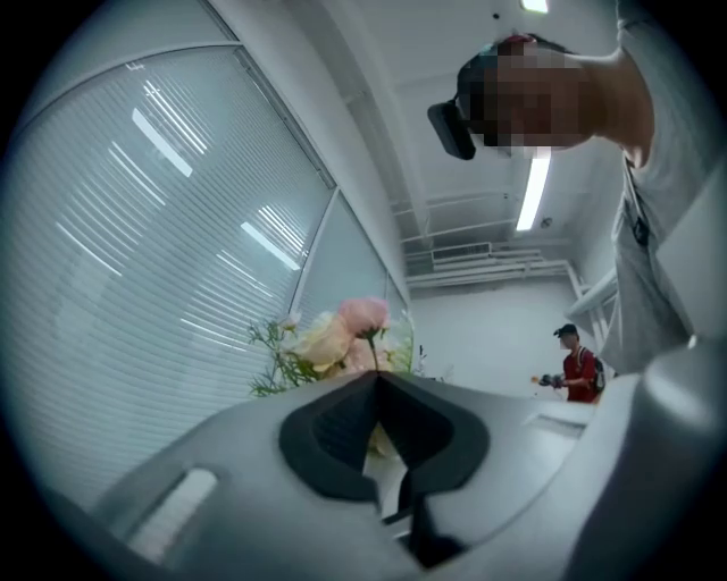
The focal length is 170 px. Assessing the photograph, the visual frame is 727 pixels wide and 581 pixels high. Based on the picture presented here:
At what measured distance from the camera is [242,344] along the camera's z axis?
49.5cm

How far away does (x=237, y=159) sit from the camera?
1.586 ft

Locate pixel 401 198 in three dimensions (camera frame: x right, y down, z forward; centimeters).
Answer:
(50.6, -137.9, 239.2)

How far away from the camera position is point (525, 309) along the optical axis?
7.368 ft

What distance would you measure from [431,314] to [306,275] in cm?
250.5

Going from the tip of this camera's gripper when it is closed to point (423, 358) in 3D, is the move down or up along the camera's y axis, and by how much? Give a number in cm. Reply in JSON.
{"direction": "down", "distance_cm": 100.8}

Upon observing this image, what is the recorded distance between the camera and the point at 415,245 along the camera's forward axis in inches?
117.83

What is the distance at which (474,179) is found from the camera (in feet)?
6.07

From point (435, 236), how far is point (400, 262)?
800 millimetres

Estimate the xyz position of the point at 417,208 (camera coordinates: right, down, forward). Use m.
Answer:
(0.713, -1.170, 2.295)

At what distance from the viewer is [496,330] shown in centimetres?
230.5

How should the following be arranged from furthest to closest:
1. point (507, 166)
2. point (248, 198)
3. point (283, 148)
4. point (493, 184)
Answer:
point (493, 184) > point (507, 166) > point (283, 148) > point (248, 198)

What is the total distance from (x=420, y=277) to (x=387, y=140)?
2112mm

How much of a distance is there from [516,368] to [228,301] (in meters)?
3.25

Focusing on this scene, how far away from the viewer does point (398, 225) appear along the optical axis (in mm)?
2739

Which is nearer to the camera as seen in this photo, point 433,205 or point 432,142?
point 432,142

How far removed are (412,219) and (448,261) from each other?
2.915 feet

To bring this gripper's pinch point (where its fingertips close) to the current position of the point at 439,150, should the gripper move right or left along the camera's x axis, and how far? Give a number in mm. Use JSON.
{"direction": "right", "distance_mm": 849}

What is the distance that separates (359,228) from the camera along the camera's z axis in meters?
1.46

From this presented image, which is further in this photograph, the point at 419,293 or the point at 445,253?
the point at 419,293

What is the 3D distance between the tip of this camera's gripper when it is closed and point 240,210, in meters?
0.72

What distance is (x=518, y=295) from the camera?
2392 millimetres

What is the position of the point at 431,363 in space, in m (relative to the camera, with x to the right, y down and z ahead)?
(0.967, 1.157, 2.423)

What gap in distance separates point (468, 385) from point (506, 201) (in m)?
2.76

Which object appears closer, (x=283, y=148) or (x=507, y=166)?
(x=283, y=148)

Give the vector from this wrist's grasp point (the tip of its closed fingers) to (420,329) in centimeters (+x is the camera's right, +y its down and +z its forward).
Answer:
(87.4, 63.4, 264.4)

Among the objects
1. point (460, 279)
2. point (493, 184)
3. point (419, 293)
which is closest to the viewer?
point (493, 184)
